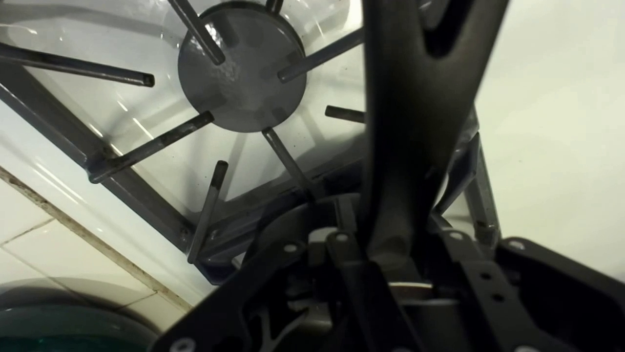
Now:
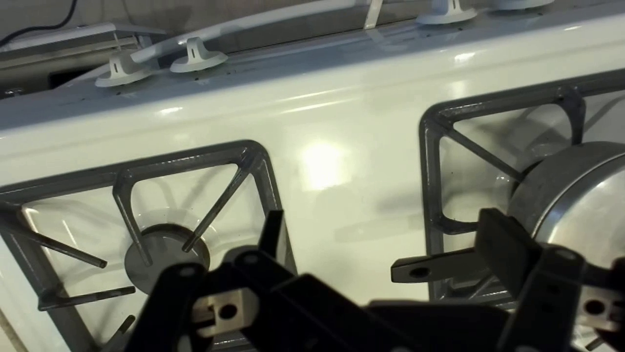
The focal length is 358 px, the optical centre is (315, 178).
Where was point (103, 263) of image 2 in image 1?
[148, 77]
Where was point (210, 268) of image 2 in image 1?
[307, 71]
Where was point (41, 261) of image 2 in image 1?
[63, 115]
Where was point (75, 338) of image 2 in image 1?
[157, 215]
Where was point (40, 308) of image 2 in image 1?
[92, 180]
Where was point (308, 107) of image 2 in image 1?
out of view
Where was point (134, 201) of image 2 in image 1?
out of view
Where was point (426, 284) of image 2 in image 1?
out of view
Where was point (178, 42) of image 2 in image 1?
out of view
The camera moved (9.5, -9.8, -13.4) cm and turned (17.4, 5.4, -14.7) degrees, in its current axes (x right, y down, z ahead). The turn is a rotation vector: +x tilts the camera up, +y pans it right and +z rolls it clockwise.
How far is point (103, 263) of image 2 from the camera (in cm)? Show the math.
Match in image 1: (148, 77)
Lens distortion: small
Corrected for the turn = (148, 77) rotated by (-17.4, -5.4, 14.7) degrees = (134, 143)
Shift in y = 143 - 263 = -120 px
Pixels from centre = 143 - 178 = -35 px
Depth = (focal length * move down - pixels from centre * move ahead) / shift = (358 * (-9.8) - (-35) * (-13.4)) / (-120) = (-3508.4 - 469) / (-120) = -3977.4 / (-120) = 33.1 cm
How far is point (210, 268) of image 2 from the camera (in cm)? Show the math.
Match in image 1: (307, 71)
Lens distortion: small
Corrected for the turn = (307, 71) rotated by (-17.4, -5.4, 14.7) degrees = (287, 179)
Shift in y = 179 - 268 = -89 px
Pixels from centre = 179 - 178 = 1 px
Depth = (focal length * move down - pixels from centre * move ahead) / shift = (358 * (-9.8) - 1 * (-13.4)) / (-89) = (-3508.4 - (-13.4)) / (-89) = -3495 / (-89) = 39.3 cm
